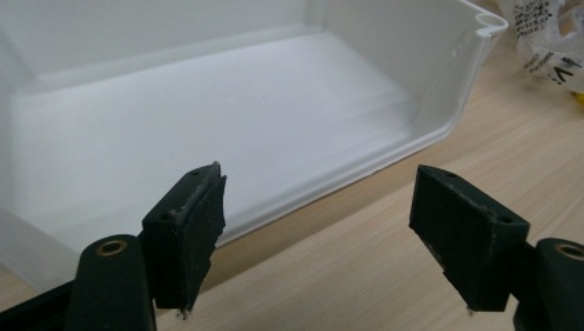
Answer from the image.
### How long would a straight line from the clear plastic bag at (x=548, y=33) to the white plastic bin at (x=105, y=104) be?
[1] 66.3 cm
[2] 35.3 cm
2

